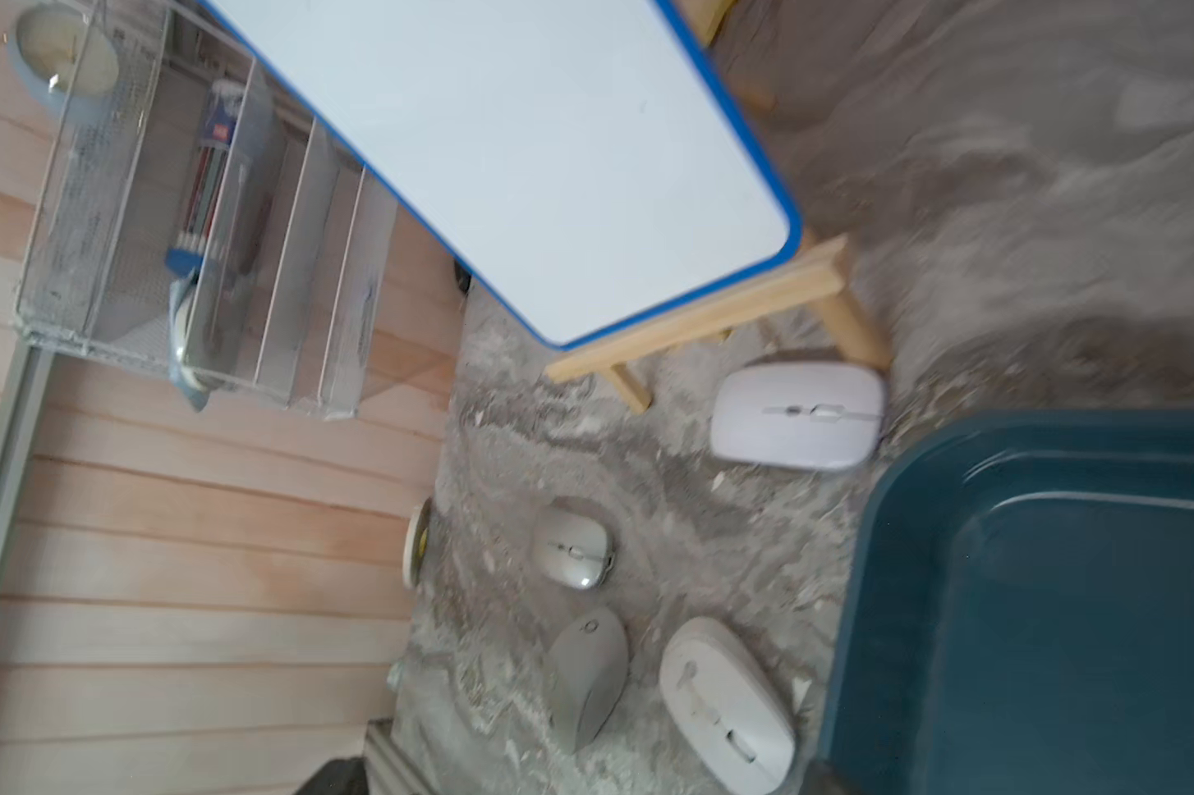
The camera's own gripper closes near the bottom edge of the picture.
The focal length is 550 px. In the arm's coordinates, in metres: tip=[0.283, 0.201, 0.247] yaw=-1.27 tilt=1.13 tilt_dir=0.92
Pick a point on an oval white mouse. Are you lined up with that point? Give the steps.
Oval white mouse: at (729, 708)
Going straight down, the gripper lands at: (1014, 739)
Gap right in the picture: about -0.128 m
Gap up in the picture: about 0.009 m
Picture right, in the arm's axes = (cos(yaw), sin(yaw)) = (cos(-1.27), sin(-1.27)) = (0.296, -0.955)
Picture up, in the arm's axes = (-sin(yaw), cos(yaw)) = (0.955, 0.296)
Move = gap right * picture right + gap up * picture up = -0.128 * (0.296, -0.955) + 0.009 * (0.955, 0.296) = (-0.029, 0.125) m
New position = tip + move = (0.283, 0.201) + (-0.029, 0.125) = (0.254, 0.326) m
Length of the move = sqrt((-0.029)^2 + 0.125^2) = 0.128 m
Lined up (within 0.02 m)? 0.128 >= 0.02, so no
